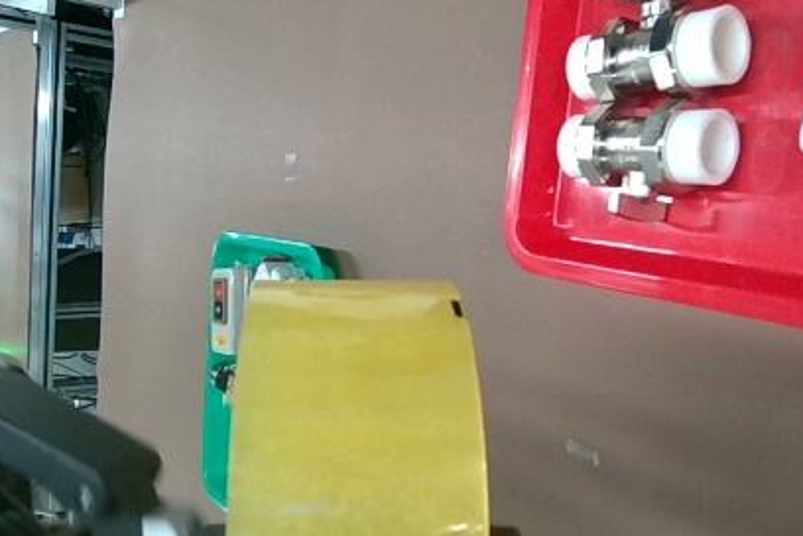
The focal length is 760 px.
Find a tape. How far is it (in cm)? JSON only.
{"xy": [357, 485], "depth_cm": 14.5}
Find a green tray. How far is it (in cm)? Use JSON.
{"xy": [235, 249], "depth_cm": 90.7}
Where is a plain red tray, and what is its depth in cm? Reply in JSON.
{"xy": [794, 247], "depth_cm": 39.9}
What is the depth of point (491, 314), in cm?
58.9
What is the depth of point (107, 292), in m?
1.383
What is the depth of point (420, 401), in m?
0.153
